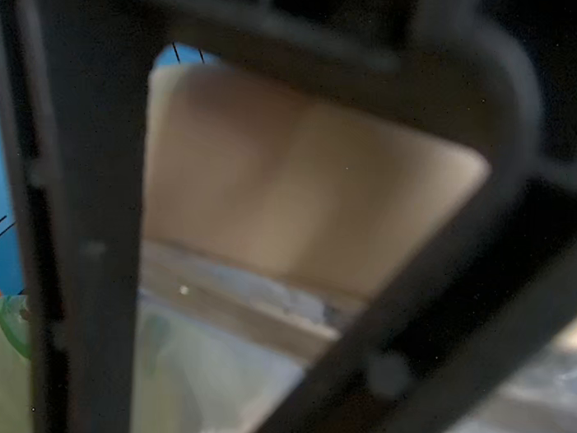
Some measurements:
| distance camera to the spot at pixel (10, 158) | 2 inches. |
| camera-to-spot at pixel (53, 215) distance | 2 inches. |
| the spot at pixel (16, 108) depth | 2 inches. |
